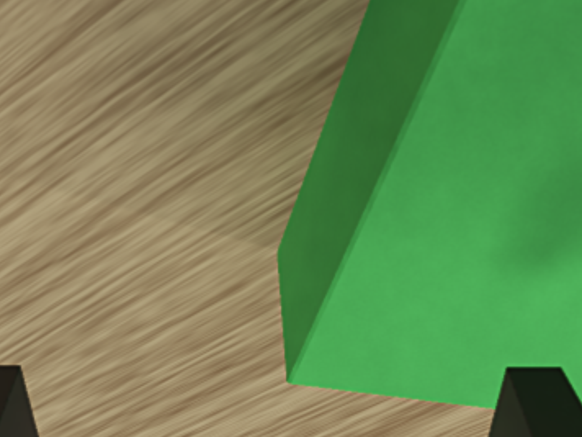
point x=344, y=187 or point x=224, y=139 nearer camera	point x=344, y=187
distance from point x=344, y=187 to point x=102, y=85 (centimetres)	6.3
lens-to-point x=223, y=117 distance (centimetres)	17.6
